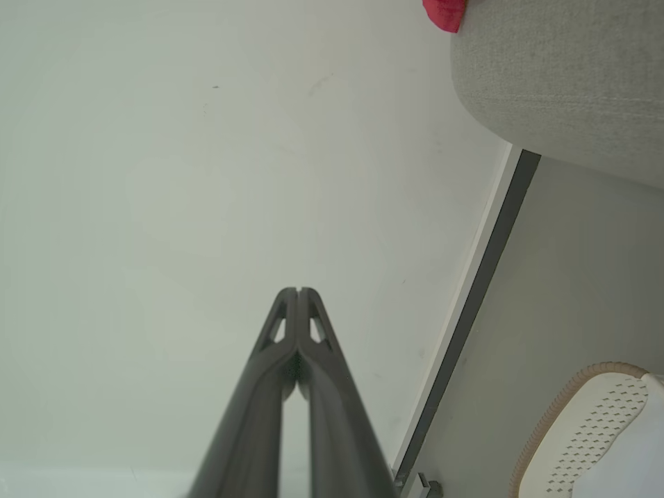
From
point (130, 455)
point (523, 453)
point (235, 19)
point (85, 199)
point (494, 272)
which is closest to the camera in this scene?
point (523, 453)

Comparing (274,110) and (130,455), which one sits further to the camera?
(130,455)

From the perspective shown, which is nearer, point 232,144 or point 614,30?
point 614,30

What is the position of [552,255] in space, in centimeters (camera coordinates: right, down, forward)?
(39.3, 1.3, 63.3)

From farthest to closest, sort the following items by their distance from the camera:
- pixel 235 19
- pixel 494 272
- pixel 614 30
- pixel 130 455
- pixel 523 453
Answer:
pixel 130 455 > pixel 494 272 > pixel 235 19 > pixel 523 453 > pixel 614 30

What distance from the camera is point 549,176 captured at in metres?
0.658

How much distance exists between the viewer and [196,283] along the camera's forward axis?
2.243 feet

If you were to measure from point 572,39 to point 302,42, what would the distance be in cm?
43.3

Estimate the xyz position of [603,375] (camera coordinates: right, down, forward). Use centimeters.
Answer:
(29.6, 13.7, 37.3)

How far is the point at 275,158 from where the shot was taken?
23.90 inches

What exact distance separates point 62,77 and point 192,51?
0.209m

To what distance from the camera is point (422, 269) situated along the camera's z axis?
750mm

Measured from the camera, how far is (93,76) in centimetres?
50.9

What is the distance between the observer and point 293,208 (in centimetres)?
65.2

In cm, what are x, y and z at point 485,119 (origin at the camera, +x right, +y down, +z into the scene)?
(14.9, -12.6, 35.4)

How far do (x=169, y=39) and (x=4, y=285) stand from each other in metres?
0.580

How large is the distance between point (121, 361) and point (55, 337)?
0.149 meters

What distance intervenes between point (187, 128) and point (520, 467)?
714 mm

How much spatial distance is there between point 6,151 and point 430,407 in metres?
1.102

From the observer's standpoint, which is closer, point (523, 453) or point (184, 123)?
point (523, 453)

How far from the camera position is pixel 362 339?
2.653ft

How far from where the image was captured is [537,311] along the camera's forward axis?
2.139 feet

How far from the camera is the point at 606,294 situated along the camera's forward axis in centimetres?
52.7
